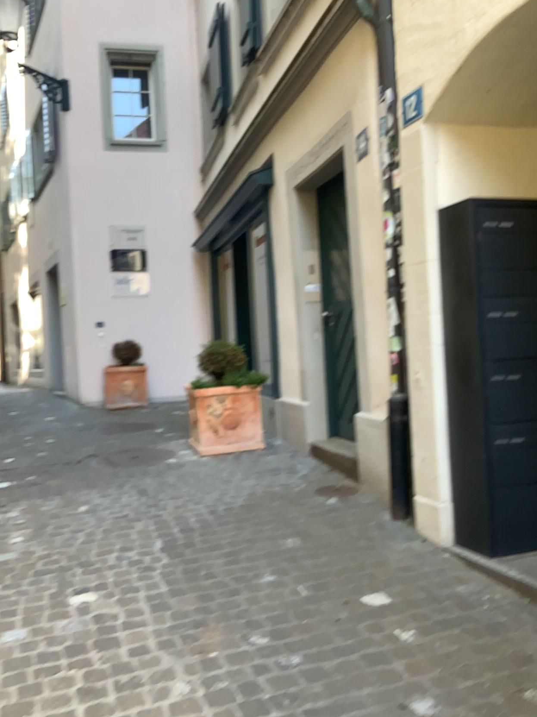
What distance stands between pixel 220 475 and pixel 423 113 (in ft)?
9.01

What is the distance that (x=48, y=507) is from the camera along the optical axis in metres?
4.36

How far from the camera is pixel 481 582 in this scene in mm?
3120

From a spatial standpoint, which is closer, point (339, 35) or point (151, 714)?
point (151, 714)

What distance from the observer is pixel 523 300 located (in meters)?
3.31

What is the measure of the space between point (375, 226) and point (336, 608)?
86.4 inches

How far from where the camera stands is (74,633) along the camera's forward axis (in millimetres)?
2732

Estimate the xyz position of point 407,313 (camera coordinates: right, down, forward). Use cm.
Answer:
(75, -24, 378)

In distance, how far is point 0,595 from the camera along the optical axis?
123 inches

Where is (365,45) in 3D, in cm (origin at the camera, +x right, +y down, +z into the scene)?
(57, -183, 406)

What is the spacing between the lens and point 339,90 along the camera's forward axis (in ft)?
14.7

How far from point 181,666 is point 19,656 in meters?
0.63

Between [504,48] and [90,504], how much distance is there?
3.42m

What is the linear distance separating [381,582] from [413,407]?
3.30 ft

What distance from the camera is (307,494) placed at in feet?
14.5

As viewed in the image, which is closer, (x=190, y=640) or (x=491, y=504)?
(x=190, y=640)

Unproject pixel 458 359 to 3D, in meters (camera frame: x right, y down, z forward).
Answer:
(0.95, 0.00, 3.46)

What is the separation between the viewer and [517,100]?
11.1 ft

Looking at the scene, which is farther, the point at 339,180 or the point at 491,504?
the point at 339,180

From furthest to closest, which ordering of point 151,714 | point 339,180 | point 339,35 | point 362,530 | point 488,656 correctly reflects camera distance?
1. point 339,180
2. point 339,35
3. point 362,530
4. point 488,656
5. point 151,714

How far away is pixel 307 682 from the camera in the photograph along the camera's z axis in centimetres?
235

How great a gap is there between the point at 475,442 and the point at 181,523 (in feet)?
5.56

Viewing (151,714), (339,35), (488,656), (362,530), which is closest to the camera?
(151,714)
